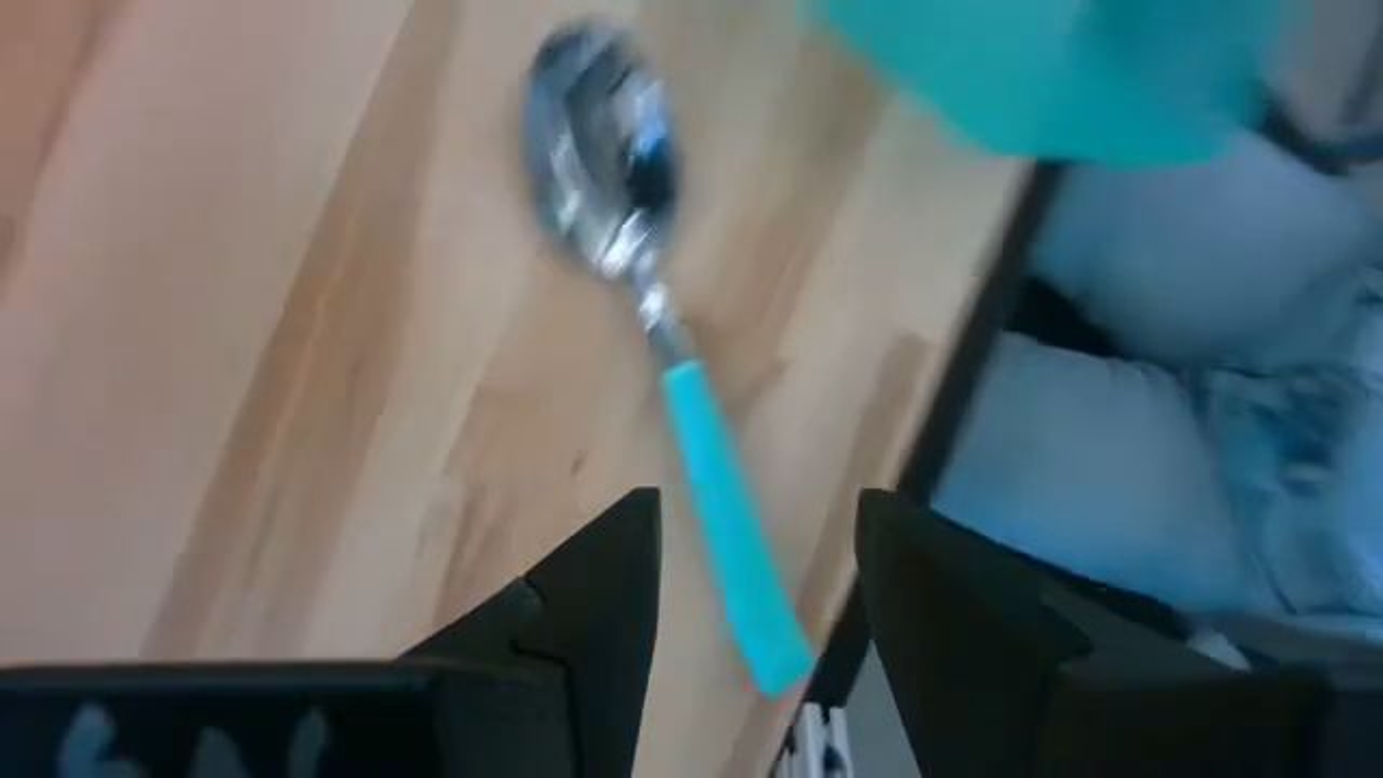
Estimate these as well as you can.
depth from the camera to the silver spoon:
6.8 inches
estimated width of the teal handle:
0.7 inches
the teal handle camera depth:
8.6 inches
